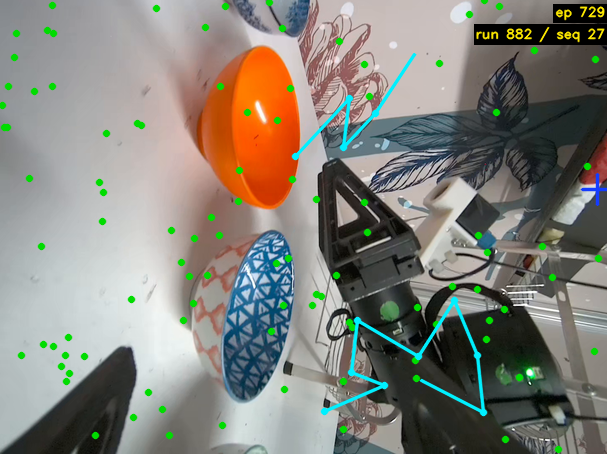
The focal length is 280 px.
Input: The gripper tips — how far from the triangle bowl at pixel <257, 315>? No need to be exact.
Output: 180 millimeters
